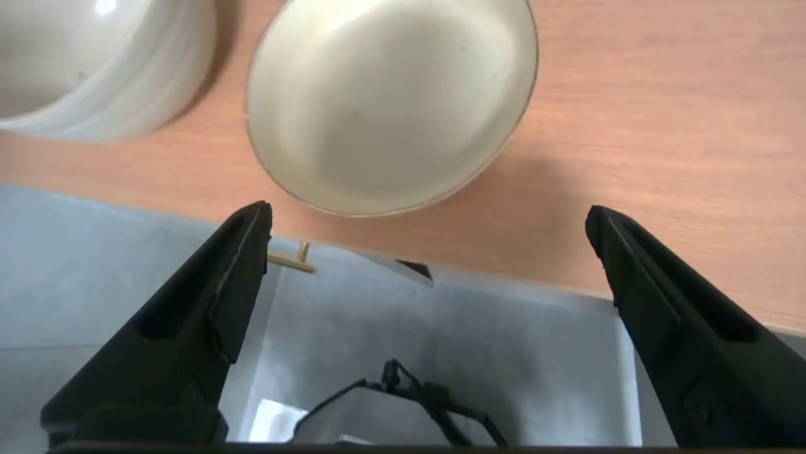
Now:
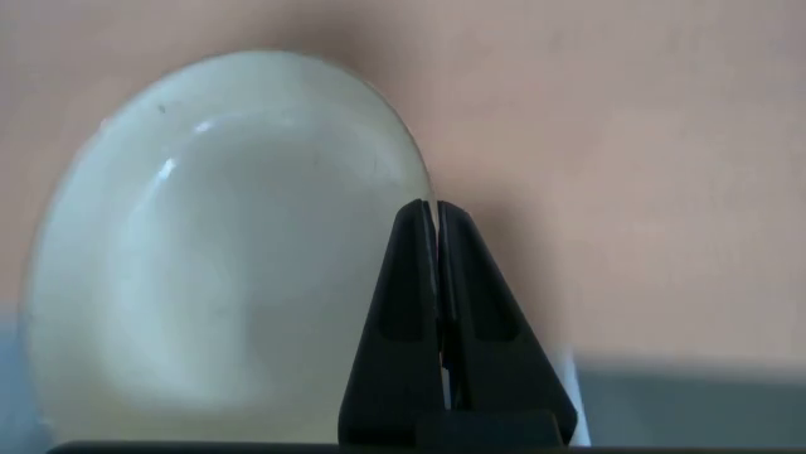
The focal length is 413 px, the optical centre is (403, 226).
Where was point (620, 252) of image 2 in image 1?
[683, 233]
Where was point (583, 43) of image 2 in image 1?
[677, 46]
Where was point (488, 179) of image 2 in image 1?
[570, 160]
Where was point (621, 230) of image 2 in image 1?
[687, 214]
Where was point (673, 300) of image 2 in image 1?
[727, 279]
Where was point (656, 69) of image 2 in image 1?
[746, 74]
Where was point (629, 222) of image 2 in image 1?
[695, 208]
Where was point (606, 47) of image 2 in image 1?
[699, 51]
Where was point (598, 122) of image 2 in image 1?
[680, 119]
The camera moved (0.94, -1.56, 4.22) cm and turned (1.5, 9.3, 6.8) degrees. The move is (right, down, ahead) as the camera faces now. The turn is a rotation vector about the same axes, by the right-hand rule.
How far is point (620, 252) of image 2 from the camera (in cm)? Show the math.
Match in image 1: (683, 233)
Lens distortion: small
With the camera's turn undone = (683, 233) rotated by (-1.5, -9.3, -6.8) degrees = (594, 216)
Disparity in y = 216 - 252 = -36 px
Pixels from centre = 216 - 226 = -10 px
Depth = (focal length × move down - pixels from centre × move ahead) / disparity = (413 × (-1.56) - (-10) × 4.22) / (-36) = (-644.28 - (-42.2)) / (-36) = -602.08 / (-36) = 16.7 cm
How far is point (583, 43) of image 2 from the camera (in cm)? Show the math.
Match in image 1: (677, 46)
Lens distortion: small
With the camera's turn undone = (677, 46) rotated by (-1.5, -9.3, -6.8) degrees = (567, 48)
Disparity in x = 567 - 583 = -16 px
Pixels from centre = 567 - 403 = 164 px
Depth = (focal length × move right - pixels from centre × move ahead) / disparity = (413 × 0.94 - 164 × 4.22) / (-16) = (388.22 - 692.08) / (-16) = -303.86 / (-16) = 19.0 cm
